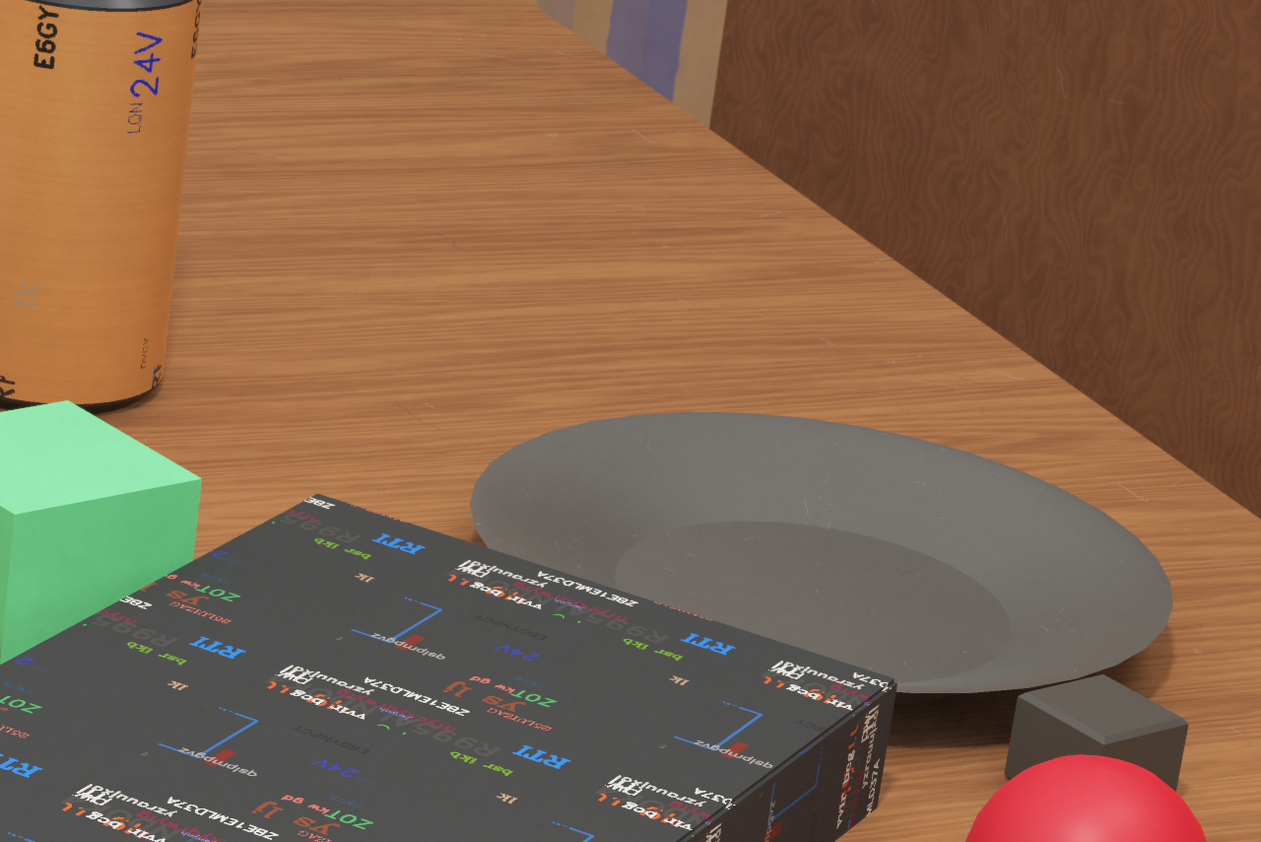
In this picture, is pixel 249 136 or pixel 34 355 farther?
pixel 249 136

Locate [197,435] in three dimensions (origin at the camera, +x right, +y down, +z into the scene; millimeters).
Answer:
(-119, 4, 1389)

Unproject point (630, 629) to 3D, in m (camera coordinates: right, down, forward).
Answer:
(0.000, 0.050, 1.215)

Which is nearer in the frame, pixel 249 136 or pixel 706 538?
pixel 706 538

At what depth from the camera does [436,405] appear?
143.5 cm

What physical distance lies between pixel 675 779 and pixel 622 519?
0.222 m

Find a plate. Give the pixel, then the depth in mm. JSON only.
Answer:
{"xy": [835, 544], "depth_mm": 1365}

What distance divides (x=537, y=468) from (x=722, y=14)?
10.125ft

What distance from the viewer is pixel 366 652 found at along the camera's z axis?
1182 mm

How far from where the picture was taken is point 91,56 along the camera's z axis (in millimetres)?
1348

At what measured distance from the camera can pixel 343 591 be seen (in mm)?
1214

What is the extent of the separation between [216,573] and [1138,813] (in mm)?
240

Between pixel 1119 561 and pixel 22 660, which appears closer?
pixel 22 660

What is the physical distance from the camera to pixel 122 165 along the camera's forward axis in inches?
53.70

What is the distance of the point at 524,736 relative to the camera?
1.149m

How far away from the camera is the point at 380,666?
117.5 centimetres

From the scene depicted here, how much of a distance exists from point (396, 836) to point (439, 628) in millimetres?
116

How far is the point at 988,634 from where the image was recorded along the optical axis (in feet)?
4.331
